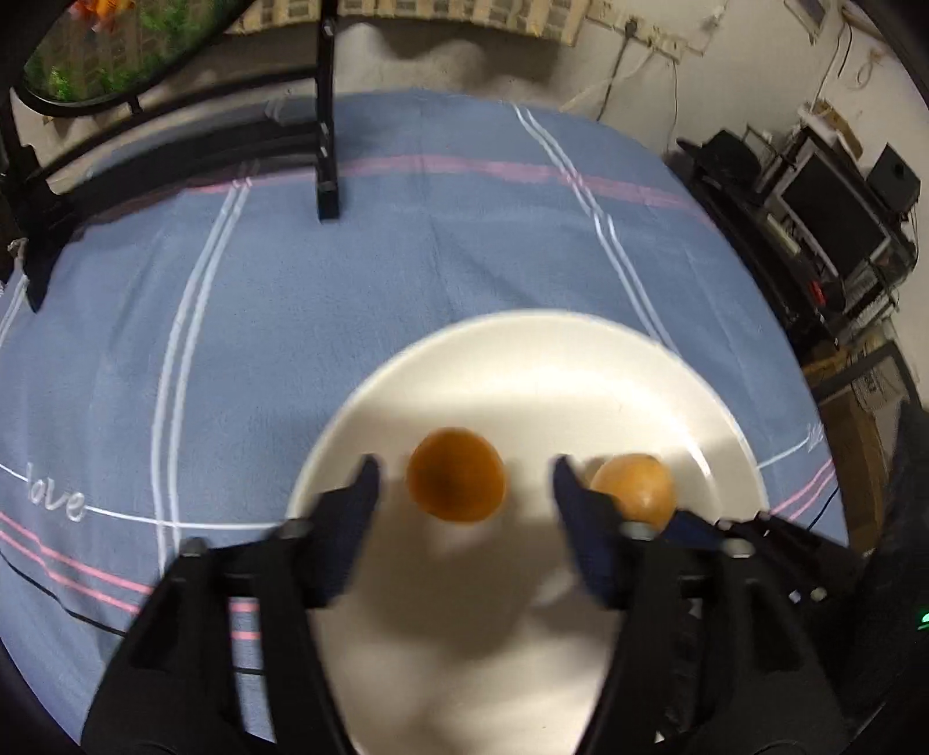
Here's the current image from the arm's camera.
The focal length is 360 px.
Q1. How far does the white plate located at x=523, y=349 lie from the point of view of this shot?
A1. About 174 millimetres from the camera.

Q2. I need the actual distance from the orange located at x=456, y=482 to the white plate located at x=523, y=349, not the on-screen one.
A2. About 80 millimetres apart.

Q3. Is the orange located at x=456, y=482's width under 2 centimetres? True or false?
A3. false

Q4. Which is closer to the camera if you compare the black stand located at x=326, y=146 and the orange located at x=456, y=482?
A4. the orange

